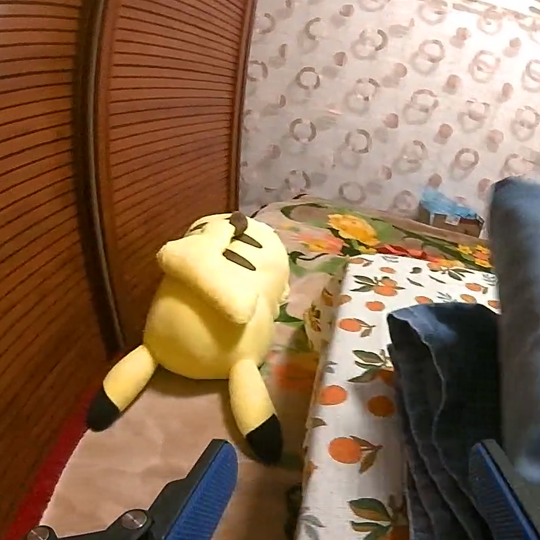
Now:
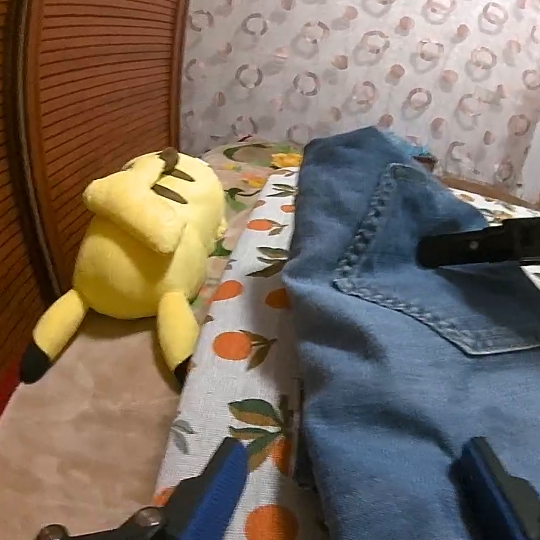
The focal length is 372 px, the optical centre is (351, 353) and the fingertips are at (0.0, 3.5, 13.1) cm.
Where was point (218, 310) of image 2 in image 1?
[329, 416]
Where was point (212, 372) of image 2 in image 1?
[331, 474]
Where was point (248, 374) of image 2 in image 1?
[361, 476]
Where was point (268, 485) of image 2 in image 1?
out of view
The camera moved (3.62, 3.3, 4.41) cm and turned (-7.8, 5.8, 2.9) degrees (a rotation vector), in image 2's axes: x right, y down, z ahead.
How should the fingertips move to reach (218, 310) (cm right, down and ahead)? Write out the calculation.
In image 1: (329, 416)
Lens distortion: too large to triangulate
Depth ≈ 20.0 cm
Right of the camera ≈ -7.5 cm
Down from the camera ≈ -2.4 cm
Offset = (right, down, depth) - fingertips = (-7.5, -2.4, 20.0) - (0.0, 3.5, 13.1) = (-7.5, -5.9, 6.9) cm
Between the fingers? no
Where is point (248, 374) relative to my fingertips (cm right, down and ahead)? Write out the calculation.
In image 1: (361, 476)
Lens distortion: small
With the camera's turn undone = (361, 476) rotated by (7.8, -5.8, -2.9) degrees = (328, 422)
Disparity in x = 328 - 248 = 80 px
Pixels from centre = 328 - 351 = -23 px
Depth = (focal length × move right - pixels from centre × move ahead) / disparity = (372 × 3.62 - (-23) × 4.41) / 80 = (1346.64 - (-101.43)) / 80 = 1448.07 / 80 = 18.1 cm
Right of the camera = (x - centre x) × depth / focal length = (248 - 351) × 18.1 / 372 = -5.0 cm
Down from the camera = (y - centre y) × depth / focal length = (374 - 353) × 18.1 / 372 = 1.0 cm
Offset = (right, down, depth) - fingertips = (-5.0, 1.0, 18.1) - (0.0, 3.5, 13.1) = (-5.0, -2.5, 5.0) cm
Between the fingers? no
